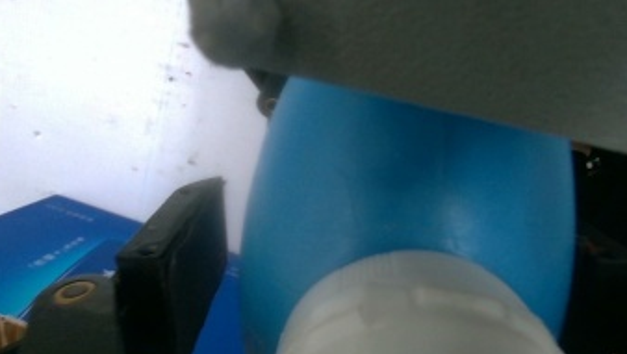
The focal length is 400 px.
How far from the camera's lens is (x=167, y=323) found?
0.257 ft

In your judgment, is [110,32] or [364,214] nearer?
[364,214]

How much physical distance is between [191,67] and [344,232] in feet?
1.05

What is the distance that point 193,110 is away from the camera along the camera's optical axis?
36.1cm

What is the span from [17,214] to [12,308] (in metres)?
0.13

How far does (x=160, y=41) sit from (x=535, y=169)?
1.129 ft

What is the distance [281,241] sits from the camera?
0.08 metres

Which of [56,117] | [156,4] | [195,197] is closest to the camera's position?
[195,197]

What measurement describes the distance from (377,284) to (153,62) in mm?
350

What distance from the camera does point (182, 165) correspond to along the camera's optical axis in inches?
14.79

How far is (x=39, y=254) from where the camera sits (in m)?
0.30

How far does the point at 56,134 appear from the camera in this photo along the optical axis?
0.38 meters

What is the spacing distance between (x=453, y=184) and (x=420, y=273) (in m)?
0.02

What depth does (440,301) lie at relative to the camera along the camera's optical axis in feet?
0.19

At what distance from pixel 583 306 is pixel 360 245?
0.05m

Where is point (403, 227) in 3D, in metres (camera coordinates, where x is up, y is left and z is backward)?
(-0.009, -0.015, -0.069)

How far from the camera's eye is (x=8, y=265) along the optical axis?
11.02 inches

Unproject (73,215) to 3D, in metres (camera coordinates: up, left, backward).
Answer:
(-0.036, 0.221, -0.368)

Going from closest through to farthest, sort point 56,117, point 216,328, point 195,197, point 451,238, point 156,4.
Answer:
point 451,238 < point 195,197 < point 216,328 < point 156,4 < point 56,117

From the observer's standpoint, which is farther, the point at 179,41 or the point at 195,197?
the point at 179,41

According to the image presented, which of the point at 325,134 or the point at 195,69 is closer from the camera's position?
the point at 325,134

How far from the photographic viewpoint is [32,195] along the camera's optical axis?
402mm

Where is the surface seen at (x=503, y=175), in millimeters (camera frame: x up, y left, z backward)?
(0, -34, -73)
